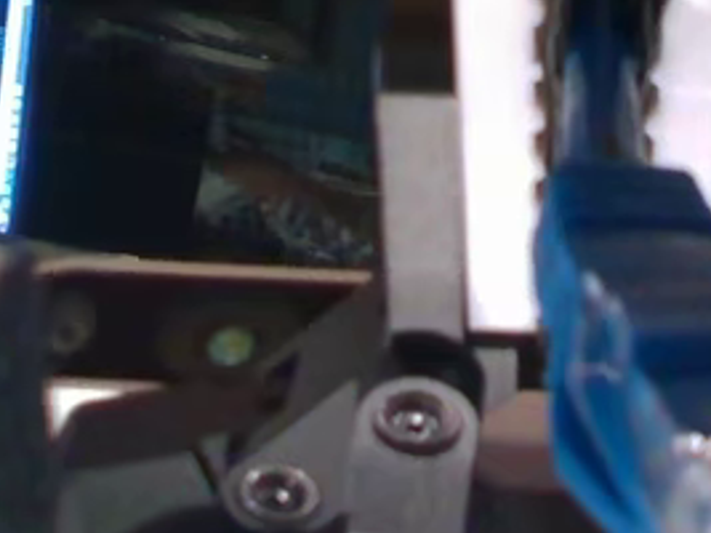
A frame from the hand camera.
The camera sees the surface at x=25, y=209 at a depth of 82.2 in.
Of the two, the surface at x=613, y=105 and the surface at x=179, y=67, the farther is the surface at x=179, y=67.
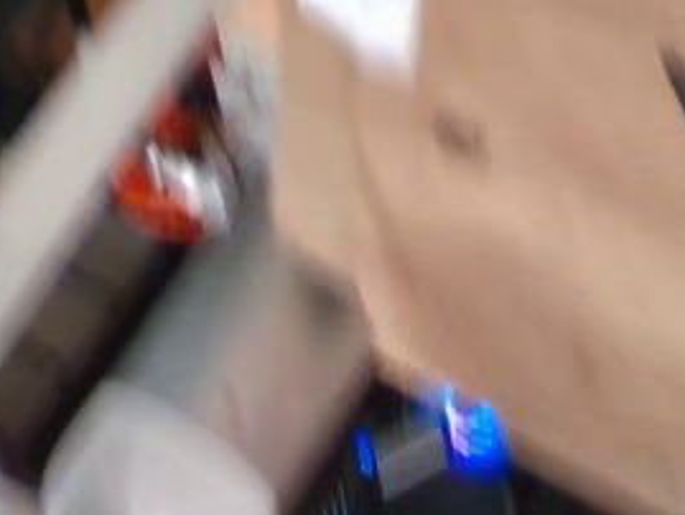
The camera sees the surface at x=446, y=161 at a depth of 21.5 in.
